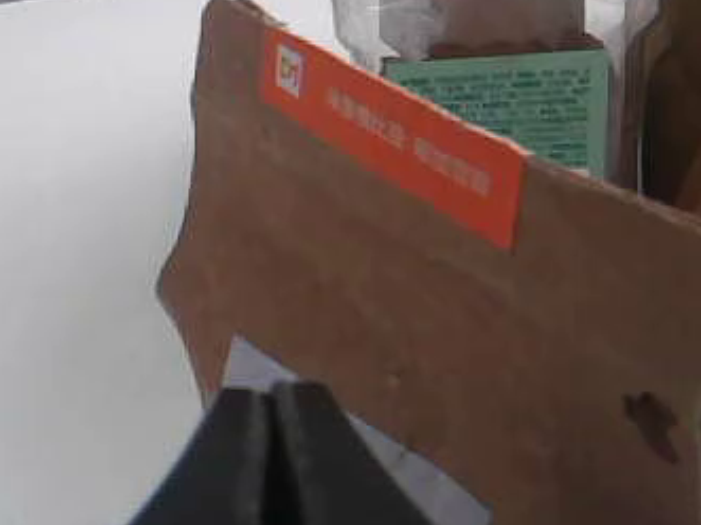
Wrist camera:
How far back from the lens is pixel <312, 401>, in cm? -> 11.4 centimeters
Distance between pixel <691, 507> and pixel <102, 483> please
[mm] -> 223 millimeters
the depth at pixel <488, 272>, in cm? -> 17.0 centimeters
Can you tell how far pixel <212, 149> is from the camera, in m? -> 0.226 meters
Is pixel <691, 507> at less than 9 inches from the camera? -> Yes
